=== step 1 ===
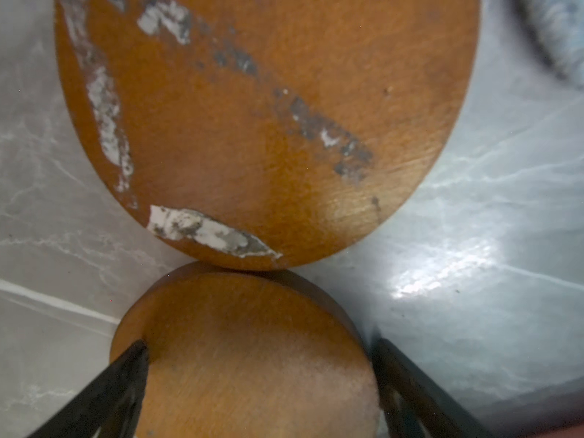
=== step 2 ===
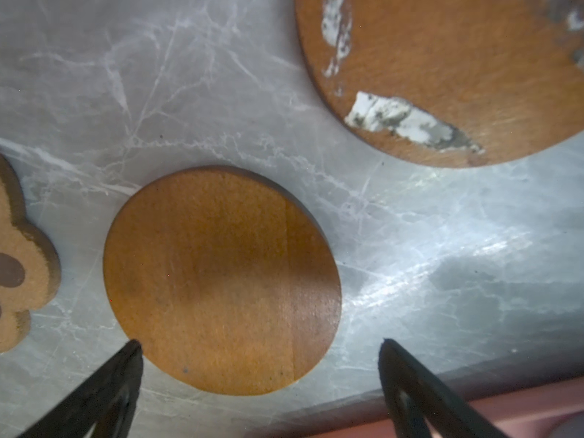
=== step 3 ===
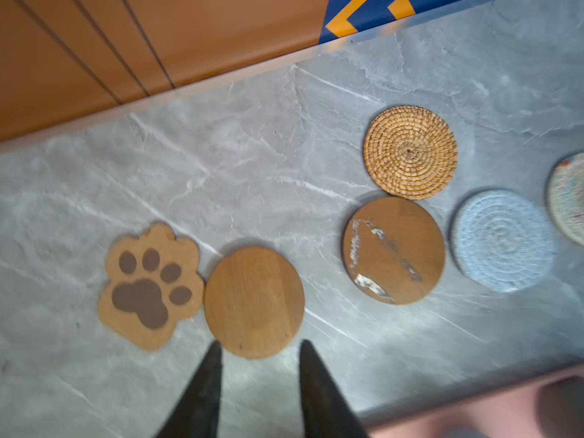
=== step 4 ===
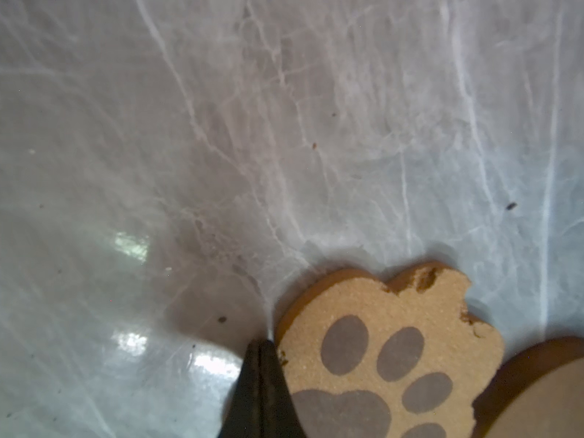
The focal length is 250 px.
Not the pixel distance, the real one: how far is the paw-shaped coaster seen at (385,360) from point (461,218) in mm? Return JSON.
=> {"answer_mm": 63}
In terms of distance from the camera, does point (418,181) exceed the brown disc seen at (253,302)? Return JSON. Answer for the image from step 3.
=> {"answer": true}
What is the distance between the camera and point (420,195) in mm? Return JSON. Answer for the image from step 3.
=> {"answer_mm": 301}
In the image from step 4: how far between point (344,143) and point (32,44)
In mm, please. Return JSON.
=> {"answer_mm": 95}
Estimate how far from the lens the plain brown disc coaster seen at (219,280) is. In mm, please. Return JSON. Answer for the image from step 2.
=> {"answer_mm": 102}
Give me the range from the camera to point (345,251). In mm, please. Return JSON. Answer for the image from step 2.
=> {"answer_mm": 110}
